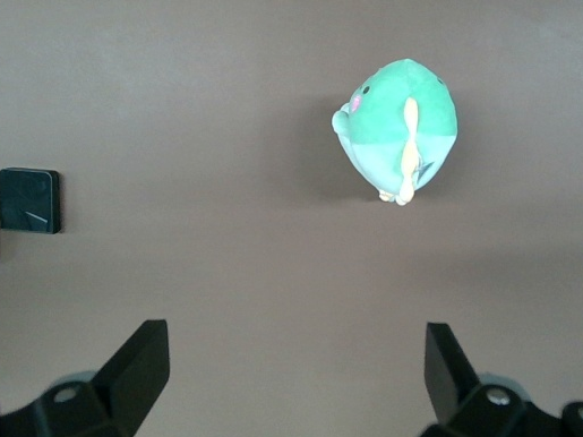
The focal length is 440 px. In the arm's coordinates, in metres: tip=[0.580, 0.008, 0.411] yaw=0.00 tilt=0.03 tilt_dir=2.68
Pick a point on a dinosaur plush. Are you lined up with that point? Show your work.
Dinosaur plush: pixel (397, 130)
Where the gripper would land: (328, 187)
Gap right in the picture ≈ 0.068 m
Gap up in the picture ≈ 0.073 m
Picture right, in the arm's axes = (cos(yaw), sin(yaw)) = (cos(0.00), sin(0.00)) = (1.000, 0.000)
Picture up, in the arm's axes = (-sin(yaw), cos(yaw)) = (0.000, 1.000)
Move = gap right × picture right + gap up × picture up = 0.068 × (1.000, 0.000) + 0.073 × (0.000, 1.000) = (0.068, 0.073) m
New position = tip + move = (0.580, 0.008) + (0.068, 0.073) = (0.648, 0.081) m
Length of the move = √(0.068² + 0.073²) = 0.100 m
Lined up (within 0.02 m)? 0.100 ≥ 0.02, so no
